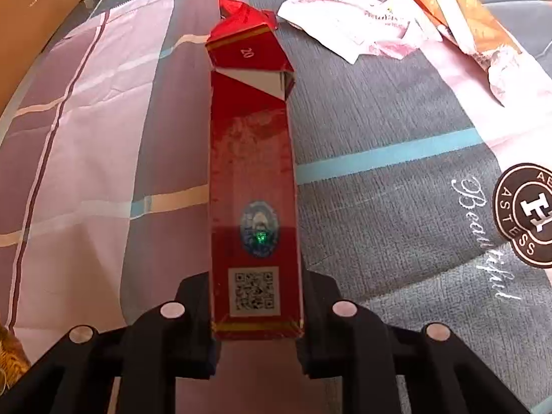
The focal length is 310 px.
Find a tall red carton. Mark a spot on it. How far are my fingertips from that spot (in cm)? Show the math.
Where the fingertips would meet: pixel (263, 258), depth ≈ 12.9 cm
Tall red carton: pixel (252, 187), depth ≈ 8.1 cm
Forward = object depth - fingertip depth = 8.1 - 12.9 = -4.8 cm
Right of the fingertips ≈ -0.3 cm
Down from the fingertips ≈ -3.3 cm
Straight-line distance = √(forward² + right² + down²) = √((-4.8)² + (-0.3)² + (-3.3)²) = 5.8 cm
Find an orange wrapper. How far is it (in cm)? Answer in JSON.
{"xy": [461, 13], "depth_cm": 22.3}
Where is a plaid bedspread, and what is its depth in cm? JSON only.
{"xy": [415, 159], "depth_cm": 19.7}
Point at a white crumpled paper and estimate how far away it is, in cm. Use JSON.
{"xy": [354, 20], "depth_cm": 23.3}
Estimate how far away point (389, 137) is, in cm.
21.1
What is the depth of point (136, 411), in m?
0.04
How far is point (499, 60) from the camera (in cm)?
17.7
